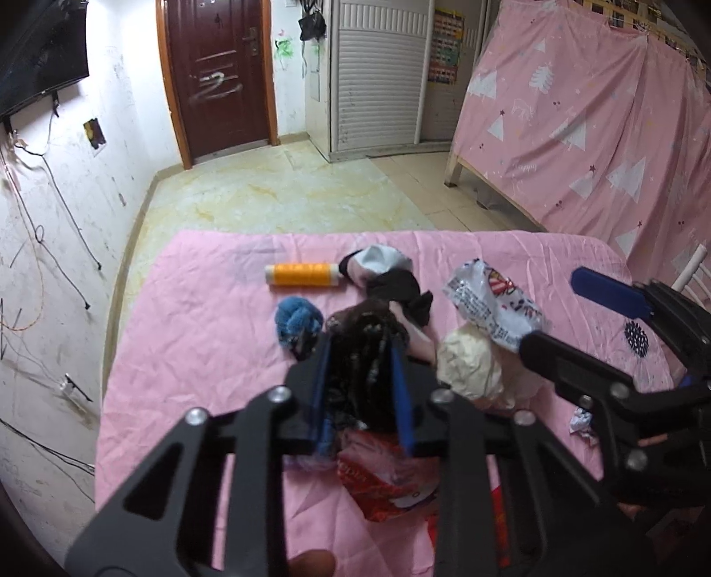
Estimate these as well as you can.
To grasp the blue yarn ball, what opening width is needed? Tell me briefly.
The physical width of the blue yarn ball comes out to 1.1 in.
